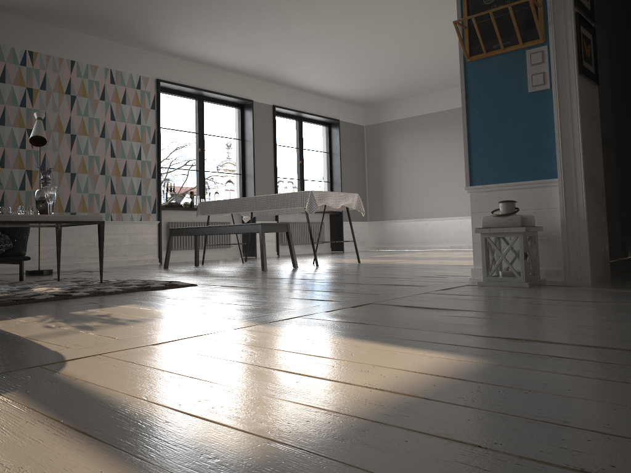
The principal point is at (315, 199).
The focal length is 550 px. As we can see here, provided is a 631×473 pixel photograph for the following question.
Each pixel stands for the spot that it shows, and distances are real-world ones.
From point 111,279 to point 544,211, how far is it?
308cm

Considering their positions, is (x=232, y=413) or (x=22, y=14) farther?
(x=22, y=14)

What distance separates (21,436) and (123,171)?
6.81 m

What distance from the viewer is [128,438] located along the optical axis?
84 centimetres

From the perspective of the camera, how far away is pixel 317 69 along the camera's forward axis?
8762mm

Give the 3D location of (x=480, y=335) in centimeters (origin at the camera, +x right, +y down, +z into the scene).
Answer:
(48, 40, 160)

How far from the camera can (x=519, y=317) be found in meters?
1.91

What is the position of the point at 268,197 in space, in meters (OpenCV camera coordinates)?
(-0.52, -0.02, 5.98)

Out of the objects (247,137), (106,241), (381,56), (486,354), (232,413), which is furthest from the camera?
(247,137)

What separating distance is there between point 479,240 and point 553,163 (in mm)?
648

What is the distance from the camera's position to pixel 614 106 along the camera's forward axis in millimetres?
5545

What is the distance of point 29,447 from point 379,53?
7.85 meters

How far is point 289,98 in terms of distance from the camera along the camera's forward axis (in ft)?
32.3

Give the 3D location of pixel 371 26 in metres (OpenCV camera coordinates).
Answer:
(0.72, -2.23, 7.05)

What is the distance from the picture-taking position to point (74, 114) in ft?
22.5

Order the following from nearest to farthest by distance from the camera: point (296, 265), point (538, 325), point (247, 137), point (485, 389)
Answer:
1. point (485, 389)
2. point (538, 325)
3. point (296, 265)
4. point (247, 137)

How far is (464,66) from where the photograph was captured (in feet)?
11.6

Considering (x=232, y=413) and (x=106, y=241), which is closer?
(x=232, y=413)

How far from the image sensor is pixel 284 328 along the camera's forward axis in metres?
1.82

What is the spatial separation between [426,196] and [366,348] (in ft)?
30.4

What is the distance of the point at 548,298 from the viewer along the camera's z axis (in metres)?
2.40

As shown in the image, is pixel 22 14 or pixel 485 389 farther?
pixel 22 14

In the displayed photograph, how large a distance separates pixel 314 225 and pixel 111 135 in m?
4.36
